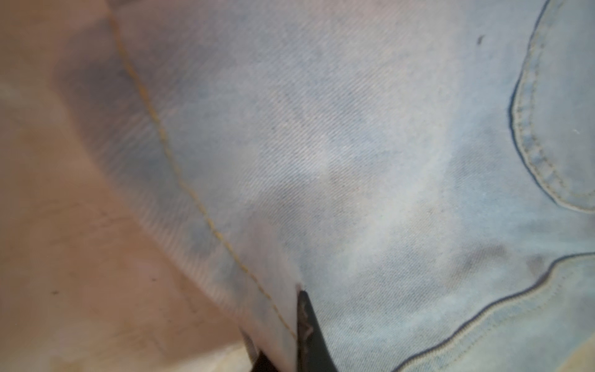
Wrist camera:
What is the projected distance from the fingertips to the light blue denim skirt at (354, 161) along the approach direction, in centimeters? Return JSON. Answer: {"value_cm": 1.7}
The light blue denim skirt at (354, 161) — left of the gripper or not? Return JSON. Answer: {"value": false}
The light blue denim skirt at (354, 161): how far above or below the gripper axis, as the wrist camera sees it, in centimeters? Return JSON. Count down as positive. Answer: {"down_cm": -5.7}
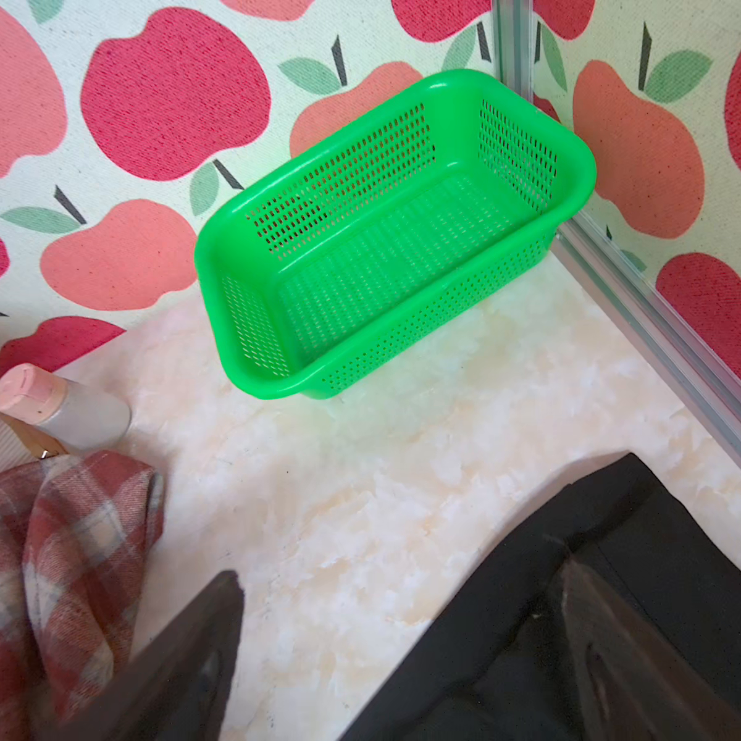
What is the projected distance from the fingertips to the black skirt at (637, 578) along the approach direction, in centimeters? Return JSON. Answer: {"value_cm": 12.2}
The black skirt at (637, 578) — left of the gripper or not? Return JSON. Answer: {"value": false}
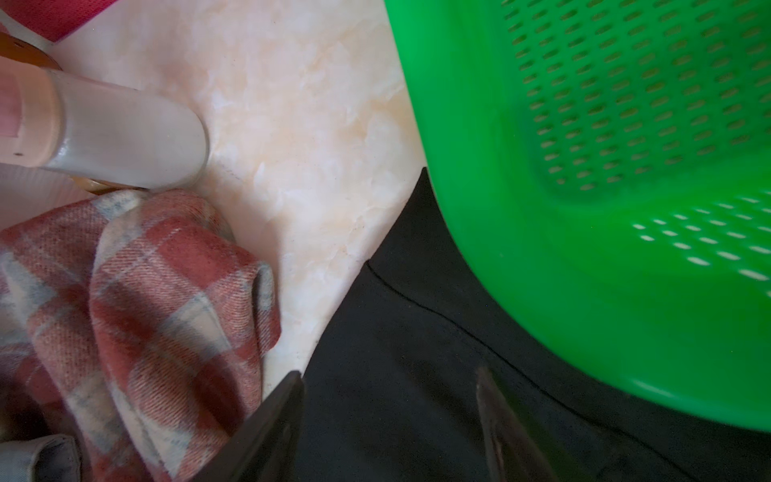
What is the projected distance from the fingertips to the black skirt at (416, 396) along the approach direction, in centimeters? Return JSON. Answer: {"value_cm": 4.8}
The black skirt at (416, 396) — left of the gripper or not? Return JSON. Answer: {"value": false}
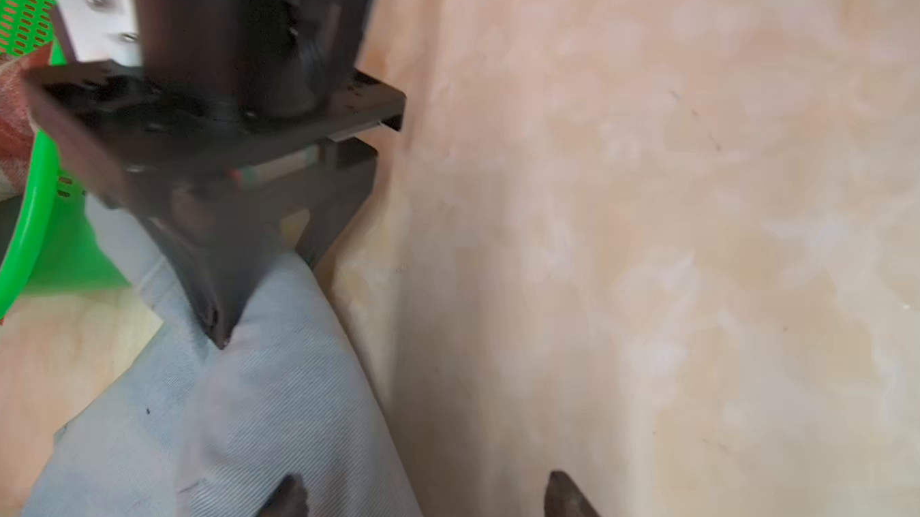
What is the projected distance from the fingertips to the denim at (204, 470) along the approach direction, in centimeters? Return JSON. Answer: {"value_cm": 3.0}
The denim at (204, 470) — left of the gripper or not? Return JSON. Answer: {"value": true}
